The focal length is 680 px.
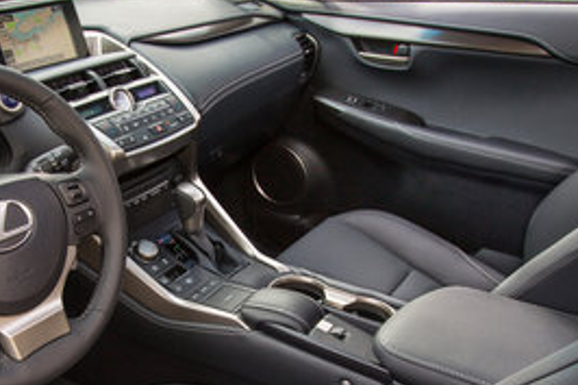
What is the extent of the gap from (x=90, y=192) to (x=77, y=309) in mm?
559

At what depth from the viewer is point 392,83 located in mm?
2431

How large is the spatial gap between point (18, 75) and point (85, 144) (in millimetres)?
169

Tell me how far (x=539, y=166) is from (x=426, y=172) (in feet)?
1.13

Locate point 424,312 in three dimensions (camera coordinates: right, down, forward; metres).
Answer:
(0.24, 0.22, 1.27)

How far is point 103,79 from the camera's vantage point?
69.1 inches

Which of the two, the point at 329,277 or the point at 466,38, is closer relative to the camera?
the point at 329,277

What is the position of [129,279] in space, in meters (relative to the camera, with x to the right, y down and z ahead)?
(-0.38, 0.21, 1.59)

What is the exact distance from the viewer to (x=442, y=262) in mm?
1886

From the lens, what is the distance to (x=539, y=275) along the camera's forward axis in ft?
4.32

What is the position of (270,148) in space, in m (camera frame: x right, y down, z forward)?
(-0.08, -0.16, 2.61)

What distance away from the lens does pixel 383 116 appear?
2412mm

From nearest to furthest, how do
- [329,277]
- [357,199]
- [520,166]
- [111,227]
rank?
[111,227]
[329,277]
[520,166]
[357,199]

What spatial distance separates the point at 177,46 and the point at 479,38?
2.96 ft

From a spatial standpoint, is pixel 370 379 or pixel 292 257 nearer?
pixel 370 379

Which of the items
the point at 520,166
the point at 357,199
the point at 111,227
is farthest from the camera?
the point at 357,199

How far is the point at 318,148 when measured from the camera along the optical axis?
259 cm

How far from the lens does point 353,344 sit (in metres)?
1.35

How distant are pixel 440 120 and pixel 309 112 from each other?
0.49m

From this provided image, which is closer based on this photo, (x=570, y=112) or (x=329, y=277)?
(x=329, y=277)

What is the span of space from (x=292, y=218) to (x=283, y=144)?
277 millimetres

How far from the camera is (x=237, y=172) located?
2.64m

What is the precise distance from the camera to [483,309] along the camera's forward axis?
125 cm
